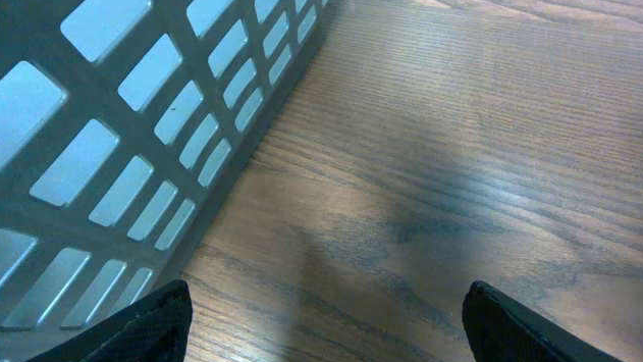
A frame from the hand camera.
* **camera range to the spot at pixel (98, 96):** 4.1 inches
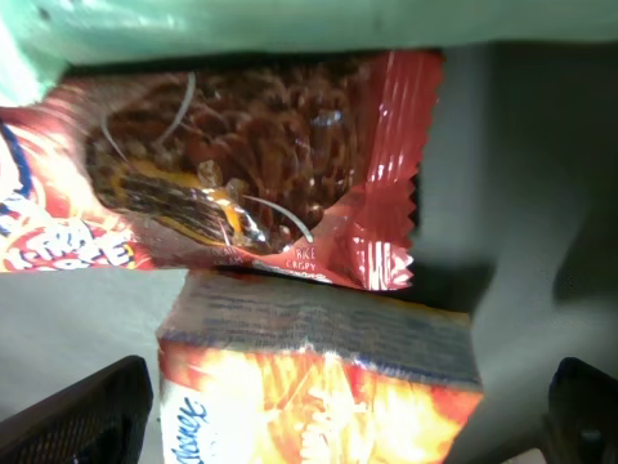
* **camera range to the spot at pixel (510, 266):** 3.7 inches
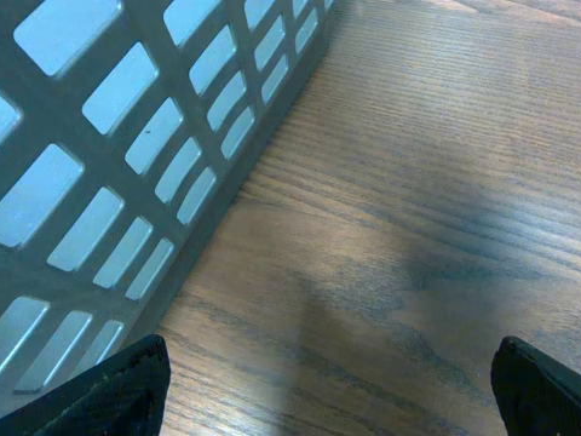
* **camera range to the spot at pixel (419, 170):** 8.4 inches
